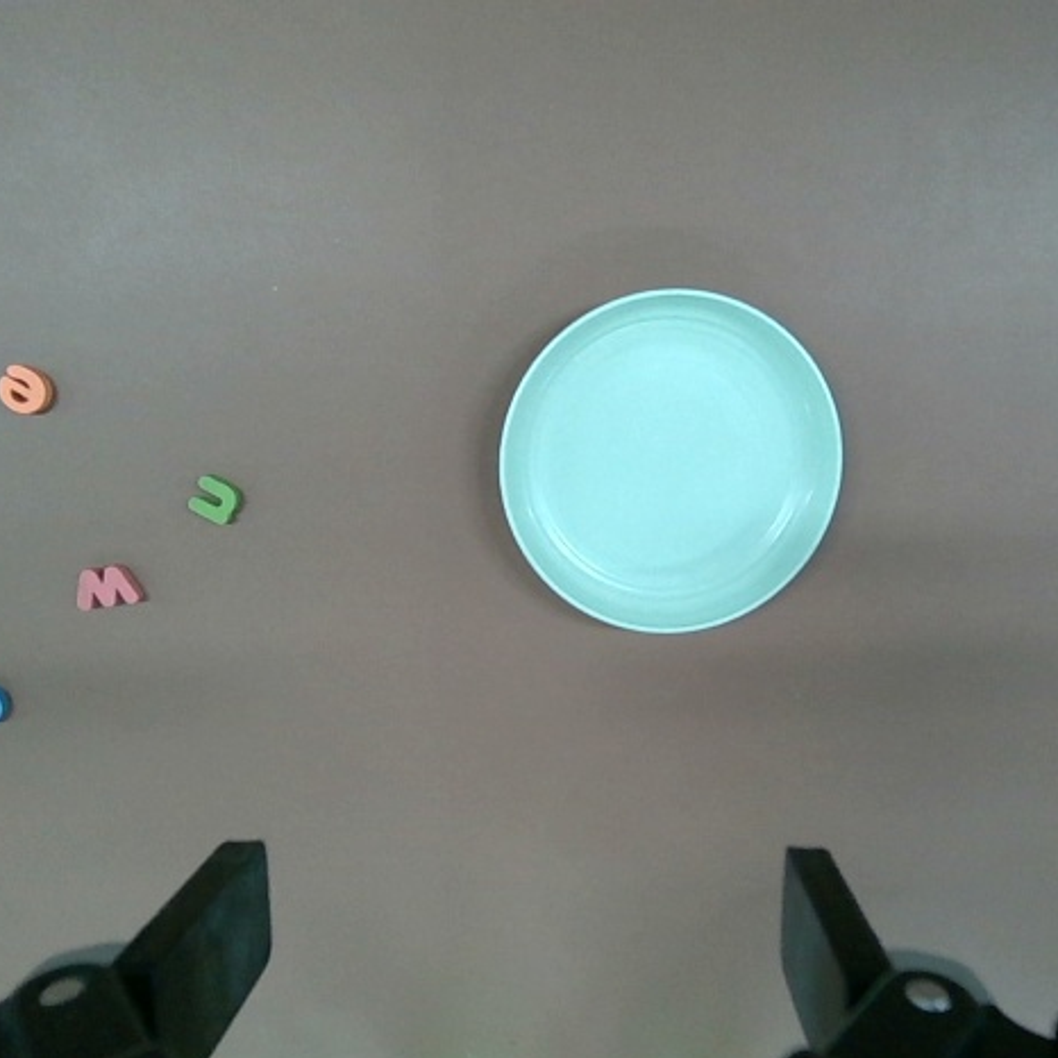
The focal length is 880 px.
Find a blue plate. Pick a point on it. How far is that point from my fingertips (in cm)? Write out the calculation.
Where the fingertips would meet: at (533, 868), depth ≈ 16.4 cm
Blue plate: at (673, 437), depth ≈ 52.0 cm
Ahead = object depth − fingertip depth = 52.0 − 16.4 = 35.6 cm
Right of the fingertips ≈ 5.9 cm
Down from the fingertips ≈ -12.6 cm
Total distance = √(ahead² + right² + down²) = √(35.6² + 5.9² + (-12.6)²) = 38.2 cm
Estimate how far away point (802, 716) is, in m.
0.572
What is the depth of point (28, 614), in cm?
52.6
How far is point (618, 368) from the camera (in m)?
0.508
